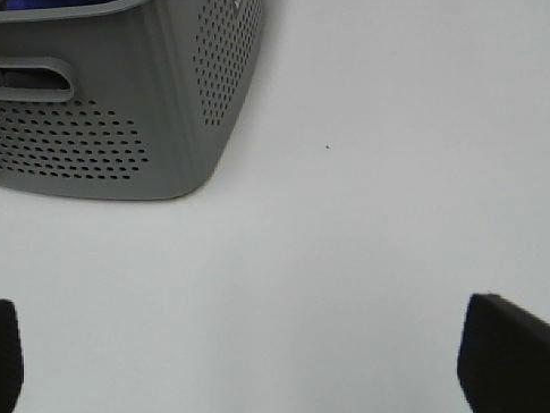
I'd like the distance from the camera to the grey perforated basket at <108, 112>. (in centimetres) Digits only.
38
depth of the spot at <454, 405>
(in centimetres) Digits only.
36
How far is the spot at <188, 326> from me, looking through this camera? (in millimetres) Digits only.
399
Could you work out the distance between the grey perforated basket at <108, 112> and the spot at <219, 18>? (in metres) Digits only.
0.12
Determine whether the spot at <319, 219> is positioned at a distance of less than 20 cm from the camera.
no
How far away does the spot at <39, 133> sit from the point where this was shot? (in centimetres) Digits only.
41
